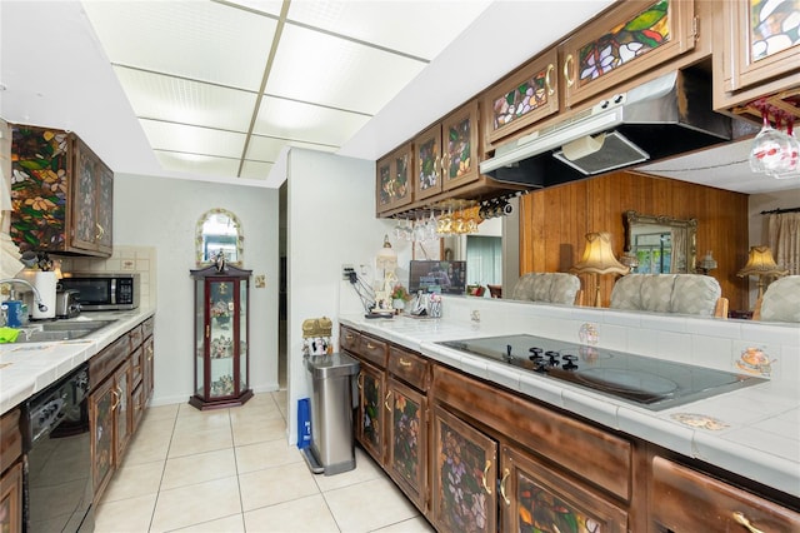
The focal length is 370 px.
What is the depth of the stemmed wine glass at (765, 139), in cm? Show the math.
Endpoints: (766, 111), (753, 170)
True size ≈ 16.7 cm
Size in the image = sqrt((766 - 753)^2 + (170 - 111)^2) = 60 px
Depth = focal length * true size / size in the image = 370 * 16.7 / 60 = 103.0 cm
